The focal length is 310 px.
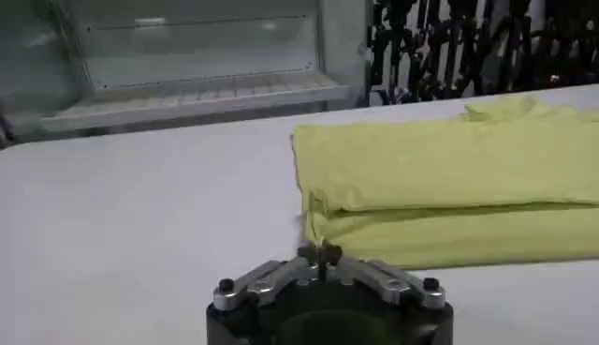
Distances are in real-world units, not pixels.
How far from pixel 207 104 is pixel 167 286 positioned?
2.562 ft

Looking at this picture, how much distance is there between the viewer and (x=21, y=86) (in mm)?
816

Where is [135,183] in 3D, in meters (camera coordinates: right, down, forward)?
(-0.184, 0.008, 0.342)

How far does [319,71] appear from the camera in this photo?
1.259 metres

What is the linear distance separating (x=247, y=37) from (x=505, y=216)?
116.9 cm

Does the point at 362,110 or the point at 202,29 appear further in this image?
the point at 202,29

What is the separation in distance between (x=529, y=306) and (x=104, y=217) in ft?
1.101

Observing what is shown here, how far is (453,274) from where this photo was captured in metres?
0.208

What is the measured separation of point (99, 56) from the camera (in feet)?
3.667

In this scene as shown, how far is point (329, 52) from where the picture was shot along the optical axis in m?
1.146

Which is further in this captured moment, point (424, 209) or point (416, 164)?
point (416, 164)

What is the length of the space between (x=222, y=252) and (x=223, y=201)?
0.076 m

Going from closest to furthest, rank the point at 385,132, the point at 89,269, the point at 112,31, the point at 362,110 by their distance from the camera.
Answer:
the point at 89,269, the point at 385,132, the point at 362,110, the point at 112,31

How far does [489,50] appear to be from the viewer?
1340mm

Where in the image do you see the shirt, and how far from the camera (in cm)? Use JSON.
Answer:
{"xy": [449, 179], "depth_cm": 31.1}

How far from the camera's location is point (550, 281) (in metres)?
0.195

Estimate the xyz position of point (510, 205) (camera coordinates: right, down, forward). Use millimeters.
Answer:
(183, 26, 268)

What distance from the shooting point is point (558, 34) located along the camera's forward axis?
118.0 cm
